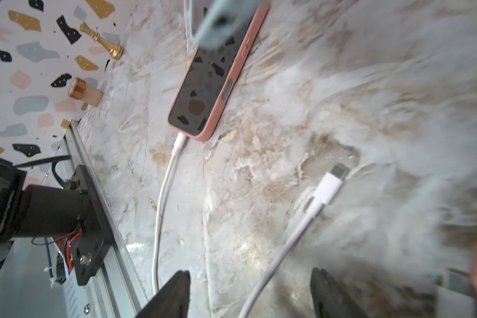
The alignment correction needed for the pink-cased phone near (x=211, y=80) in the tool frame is 4.3 cm left and 7.7 cm up.
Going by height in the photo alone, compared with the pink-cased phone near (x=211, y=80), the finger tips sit lower.
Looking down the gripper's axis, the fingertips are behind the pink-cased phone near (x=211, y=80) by 14.4 cm.
